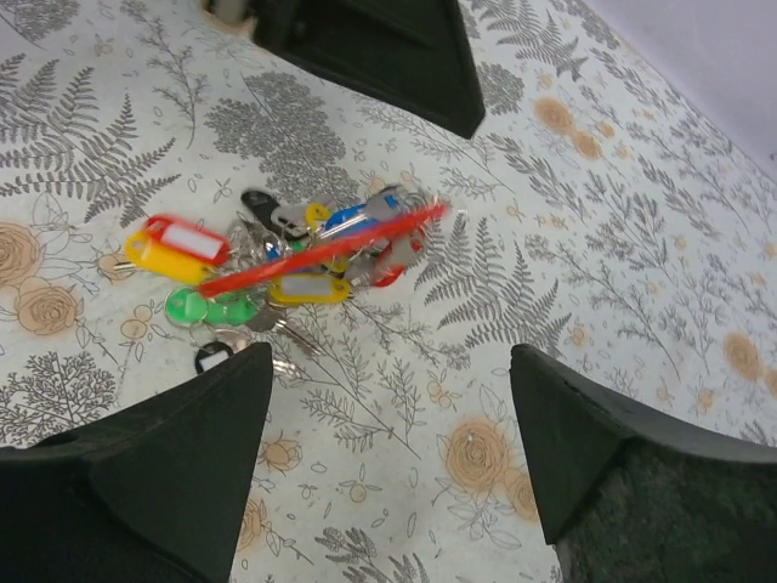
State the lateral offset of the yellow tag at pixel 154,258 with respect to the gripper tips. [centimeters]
12.9 centimeters left
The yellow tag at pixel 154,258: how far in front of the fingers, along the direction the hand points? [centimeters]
9.9 centimeters
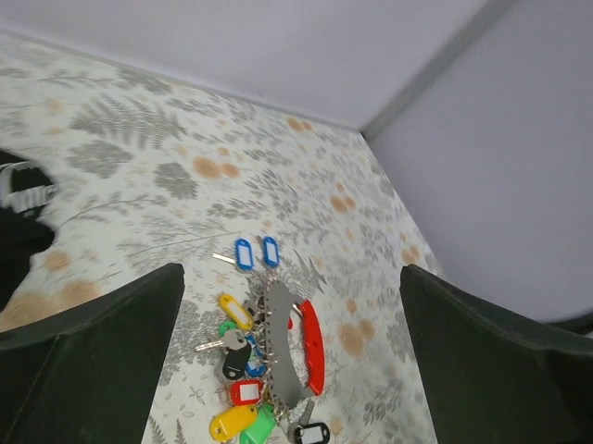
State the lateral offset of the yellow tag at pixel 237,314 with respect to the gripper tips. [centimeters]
6.5 centimeters left
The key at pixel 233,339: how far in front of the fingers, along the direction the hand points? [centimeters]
6.9 centimeters
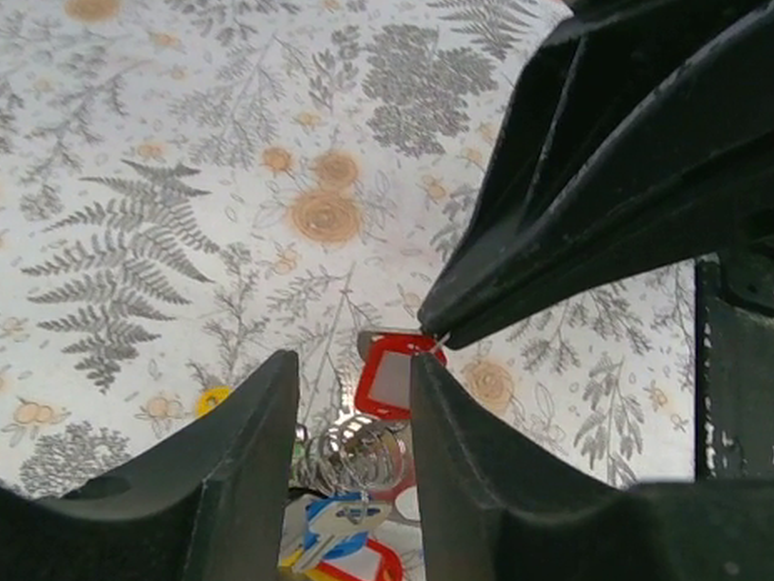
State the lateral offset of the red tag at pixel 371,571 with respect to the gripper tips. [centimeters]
0.6 centimeters right
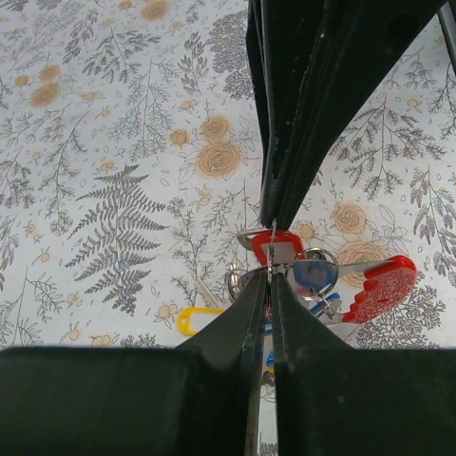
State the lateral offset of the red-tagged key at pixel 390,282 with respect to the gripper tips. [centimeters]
5.8 centimeters right
